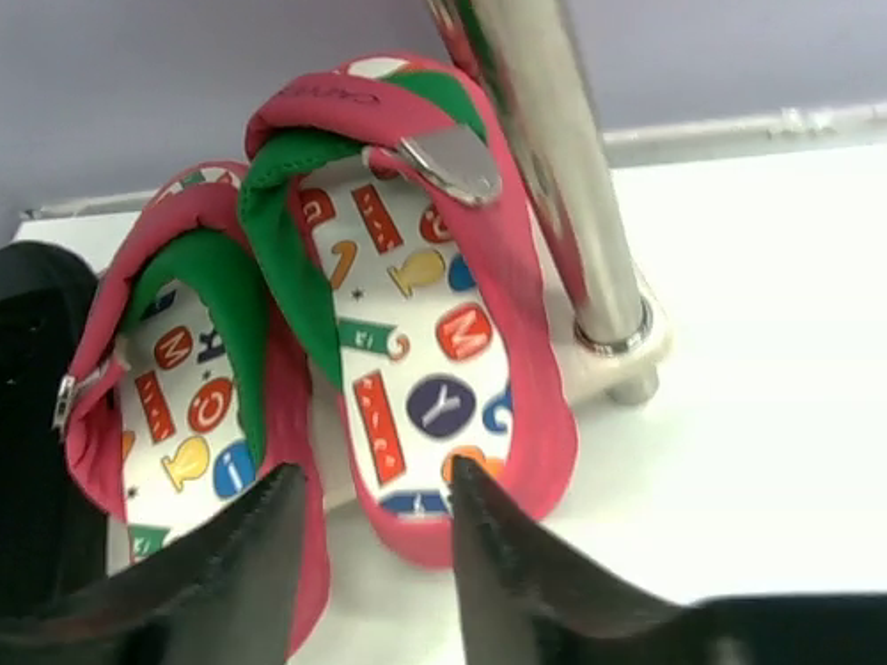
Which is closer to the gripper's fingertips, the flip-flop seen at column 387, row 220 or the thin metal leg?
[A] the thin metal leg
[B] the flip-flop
[A] the thin metal leg
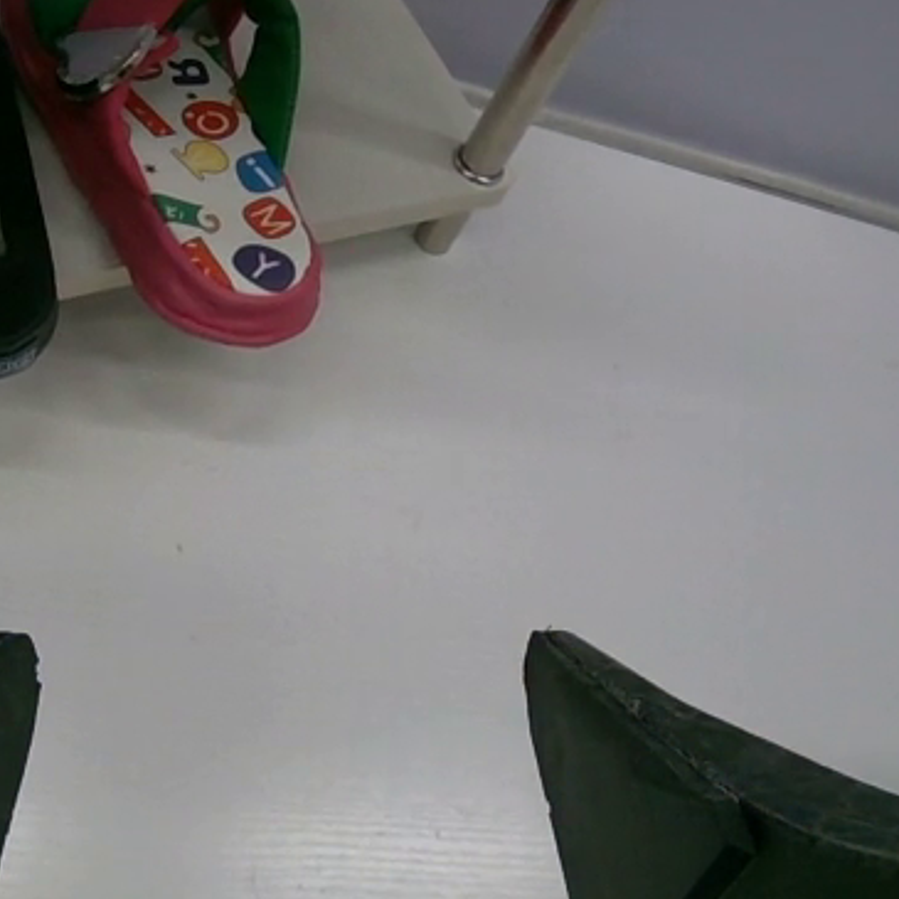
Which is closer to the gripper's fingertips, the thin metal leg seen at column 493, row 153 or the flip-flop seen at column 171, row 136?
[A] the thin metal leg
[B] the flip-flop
[B] the flip-flop
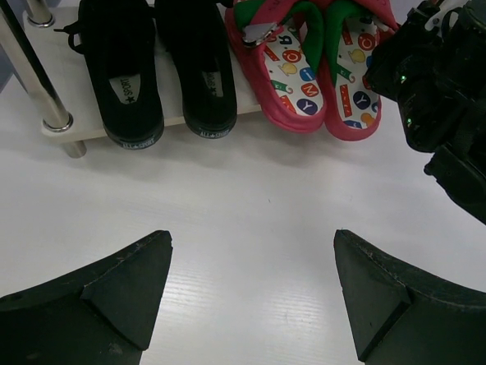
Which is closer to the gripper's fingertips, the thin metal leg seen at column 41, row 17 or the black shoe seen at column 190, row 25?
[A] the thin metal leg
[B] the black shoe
[B] the black shoe
